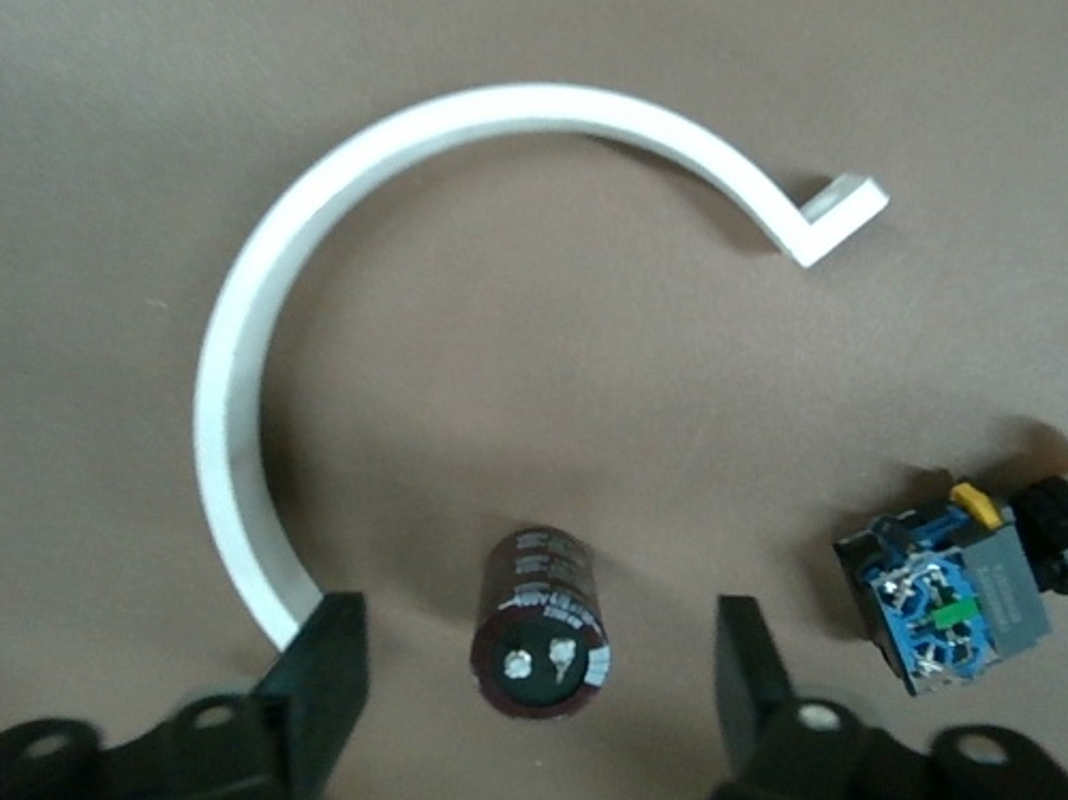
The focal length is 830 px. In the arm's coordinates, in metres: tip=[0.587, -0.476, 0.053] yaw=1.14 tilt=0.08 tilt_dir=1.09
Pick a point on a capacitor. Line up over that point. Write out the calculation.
Capacitor: at (538, 621)
Where the gripper would land: (538, 637)
Error right in the picture ≈ 0.001 m
Error up in the picture ≈ 0.004 m
Picture right, in the arm's axes = (cos(yaw), sin(yaw)) = (cos(1.14), sin(1.14)) = (0.418, 0.909)
Picture up, in the arm's axes = (-sin(yaw), cos(yaw)) = (-0.909, 0.418)
Move = error right × picture right + error up × picture up = 0.001 × (0.418, 0.909) + 0.004 × (-0.909, 0.418) = (-0.003, 0.003) m
Target = tip + move = (0.587, -0.476) + (-0.003, 0.003) = (0.584, -0.473) m
Distance to move = √((-0.003)² + 0.003²) = 0.004 m
Lined up before the move (within 0.02 m)? 0.004 < 0.02, so yes
